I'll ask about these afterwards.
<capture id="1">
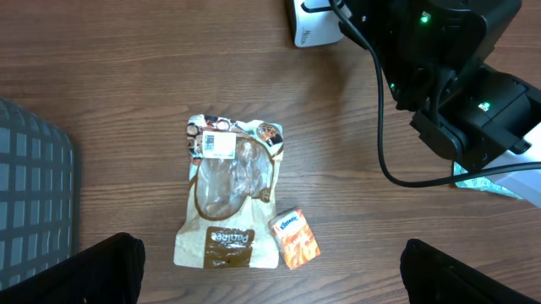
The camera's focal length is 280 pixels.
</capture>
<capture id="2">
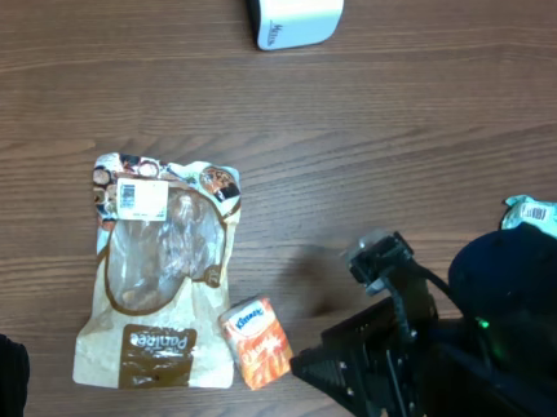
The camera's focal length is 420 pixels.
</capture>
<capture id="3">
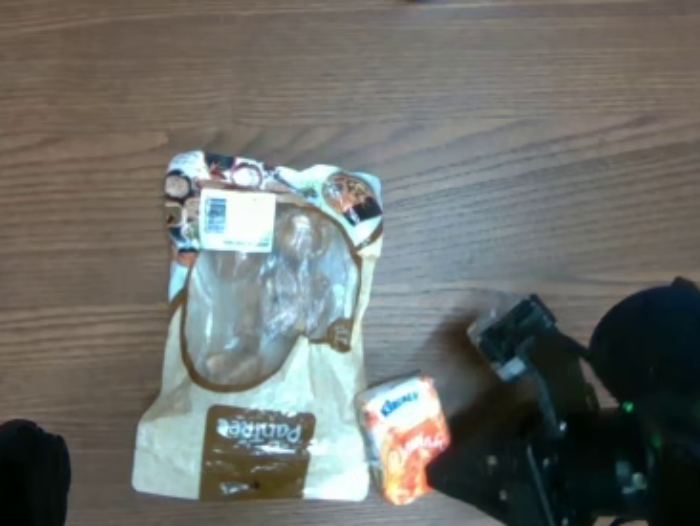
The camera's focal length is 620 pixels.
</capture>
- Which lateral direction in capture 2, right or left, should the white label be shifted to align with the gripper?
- right
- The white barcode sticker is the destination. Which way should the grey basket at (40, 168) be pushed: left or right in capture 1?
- right
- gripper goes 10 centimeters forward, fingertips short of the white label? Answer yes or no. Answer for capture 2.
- yes
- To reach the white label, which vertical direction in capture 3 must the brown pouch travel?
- up
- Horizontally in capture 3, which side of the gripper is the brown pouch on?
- left
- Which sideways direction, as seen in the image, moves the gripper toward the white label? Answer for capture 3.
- left
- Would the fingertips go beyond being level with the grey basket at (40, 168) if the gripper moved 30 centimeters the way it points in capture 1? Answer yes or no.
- yes
